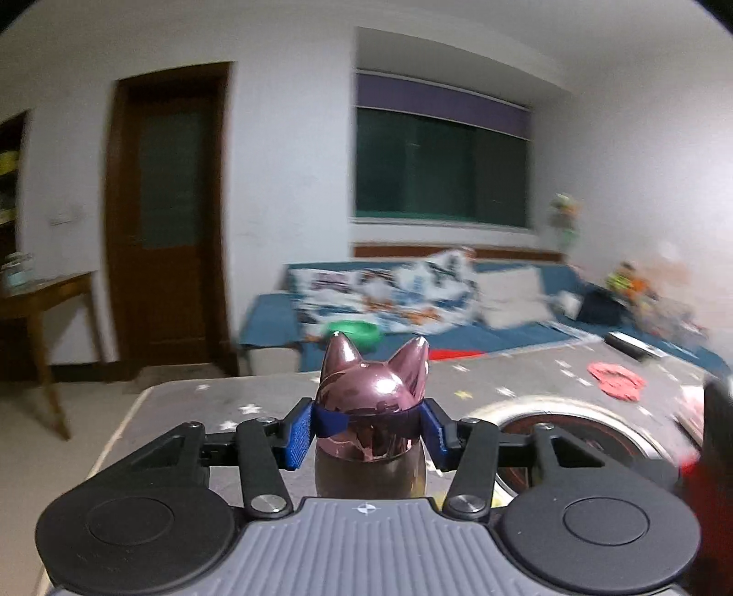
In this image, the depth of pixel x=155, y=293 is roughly 212.2 centimeters.
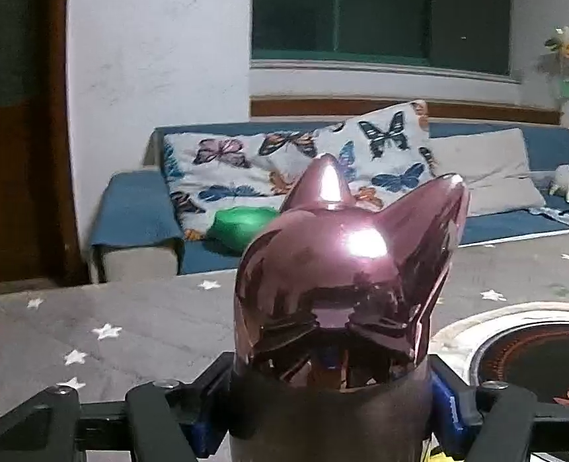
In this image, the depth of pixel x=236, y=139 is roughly 192.9 centimeters.
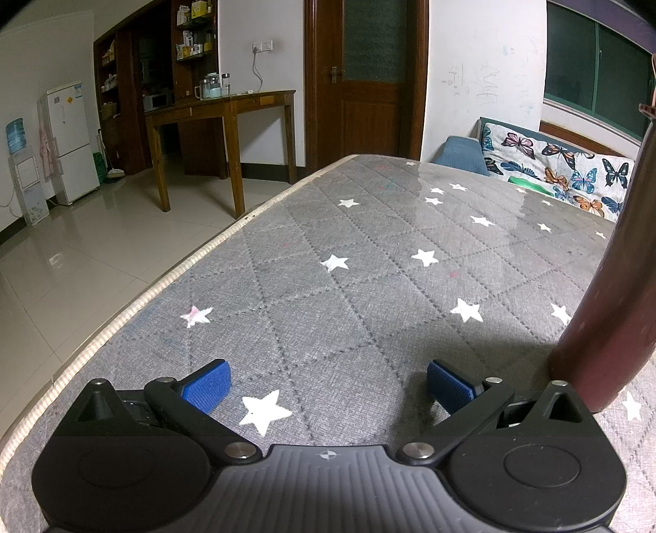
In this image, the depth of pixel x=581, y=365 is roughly 12.7 centimeters.
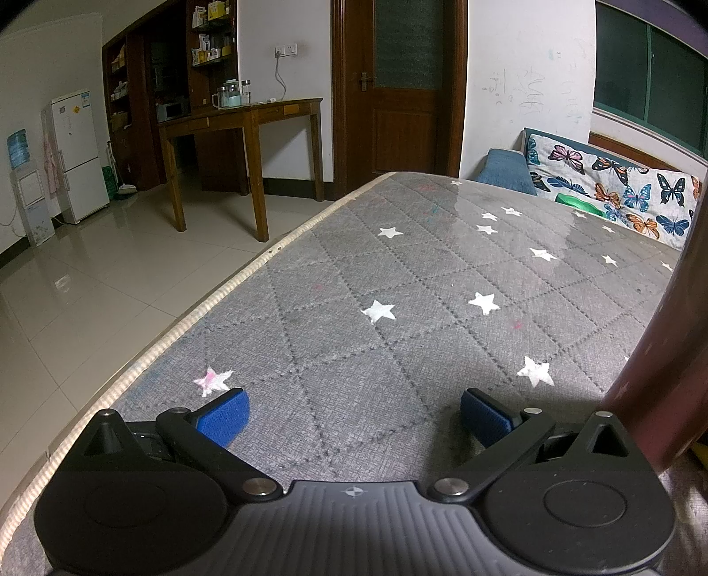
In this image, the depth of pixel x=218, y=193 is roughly 270.6 centimeters.
